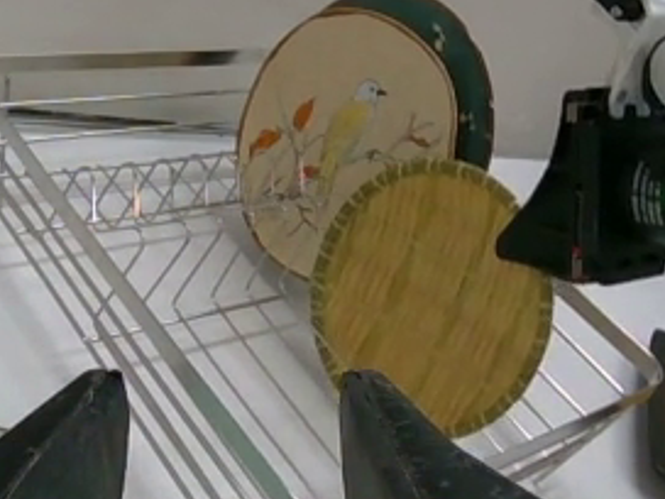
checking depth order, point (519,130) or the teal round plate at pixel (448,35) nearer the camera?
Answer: the teal round plate at pixel (448,35)
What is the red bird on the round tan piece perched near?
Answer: The bird is not red; it has a yellow body and a pale head, and it is near a branch with orange leaves.
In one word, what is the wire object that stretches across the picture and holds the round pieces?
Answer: Rack
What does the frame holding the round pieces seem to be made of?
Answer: It seems to be made of shiny metal wire and bars.
